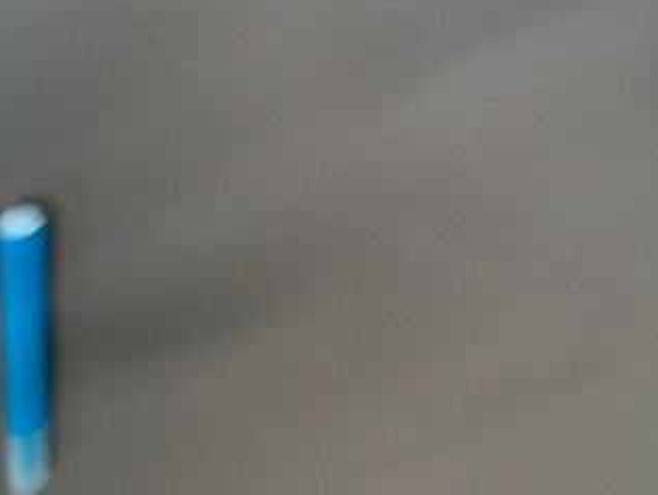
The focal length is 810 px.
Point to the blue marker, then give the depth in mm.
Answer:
(24,347), 295 mm

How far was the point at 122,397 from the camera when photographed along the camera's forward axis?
326 millimetres

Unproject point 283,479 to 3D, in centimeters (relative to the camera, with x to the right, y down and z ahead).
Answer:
(-2.1, 10.2, 35.9)

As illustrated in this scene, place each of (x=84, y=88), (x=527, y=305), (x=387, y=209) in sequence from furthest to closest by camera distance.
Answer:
(x=527, y=305)
(x=387, y=209)
(x=84, y=88)

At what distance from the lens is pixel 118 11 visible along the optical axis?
24.8 centimetres

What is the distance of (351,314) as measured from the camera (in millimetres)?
317

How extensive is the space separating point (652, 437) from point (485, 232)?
0.14 metres

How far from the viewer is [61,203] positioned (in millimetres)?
279

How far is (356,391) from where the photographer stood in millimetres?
338

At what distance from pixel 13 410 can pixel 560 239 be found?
221 mm

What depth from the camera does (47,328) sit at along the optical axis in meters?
0.30

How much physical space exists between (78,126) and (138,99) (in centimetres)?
2.3

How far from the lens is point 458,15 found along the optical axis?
0.857 feet

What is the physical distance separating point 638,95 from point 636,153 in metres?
0.02

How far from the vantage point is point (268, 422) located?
34.2cm

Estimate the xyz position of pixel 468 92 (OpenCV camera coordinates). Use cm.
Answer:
(4.7, -5.2, 27.5)

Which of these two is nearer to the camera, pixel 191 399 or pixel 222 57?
pixel 222 57

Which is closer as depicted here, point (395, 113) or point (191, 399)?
point (395, 113)
